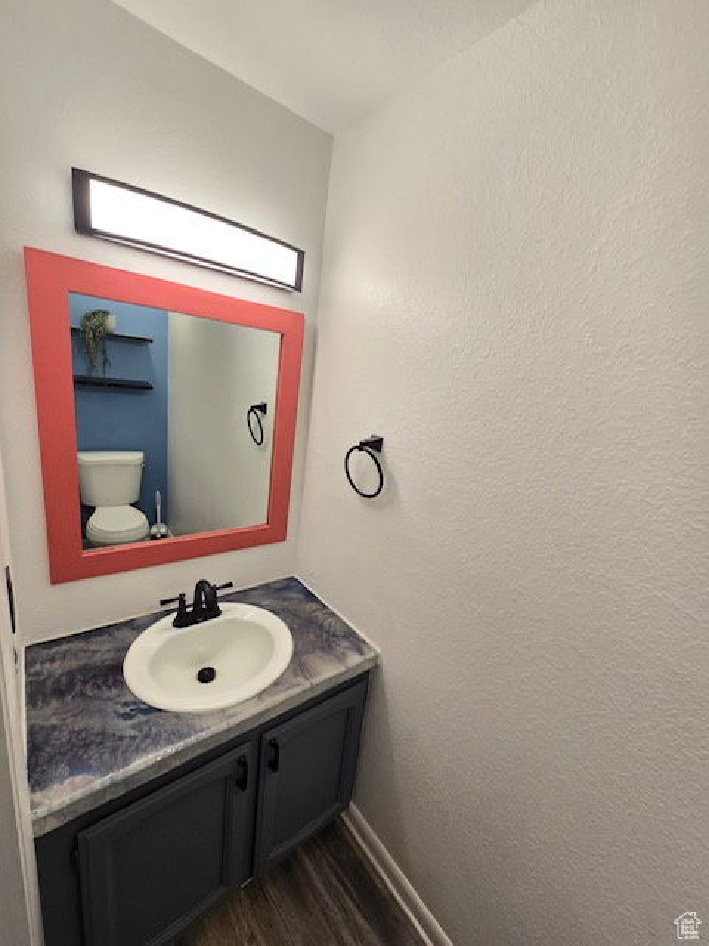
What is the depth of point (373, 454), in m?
1.169
